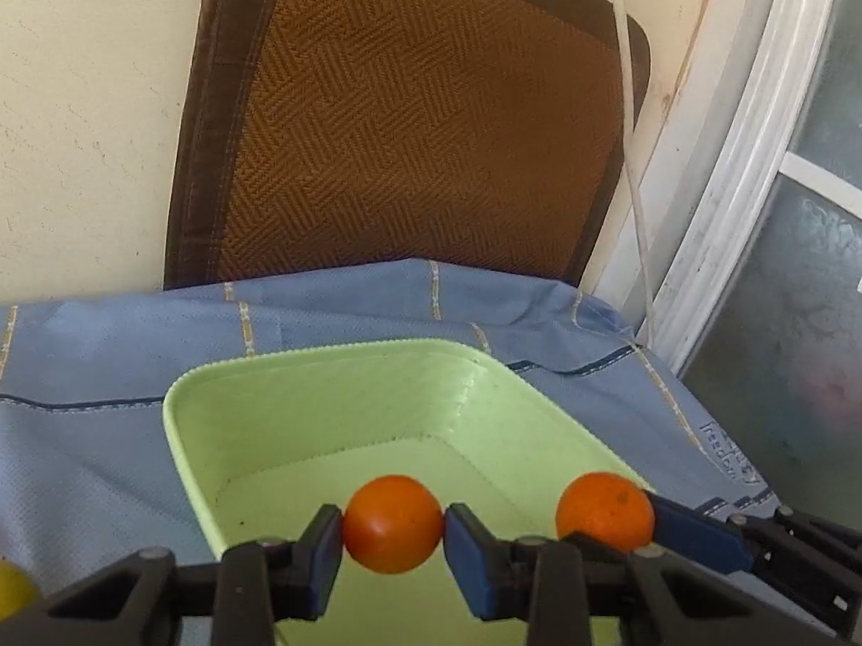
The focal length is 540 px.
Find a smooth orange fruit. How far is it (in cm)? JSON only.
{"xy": [393, 524], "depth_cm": 14.4}
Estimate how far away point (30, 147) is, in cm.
24.1
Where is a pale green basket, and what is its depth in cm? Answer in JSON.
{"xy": [315, 373], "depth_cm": 24.7}
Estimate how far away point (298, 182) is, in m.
0.324
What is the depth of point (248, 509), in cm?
22.3
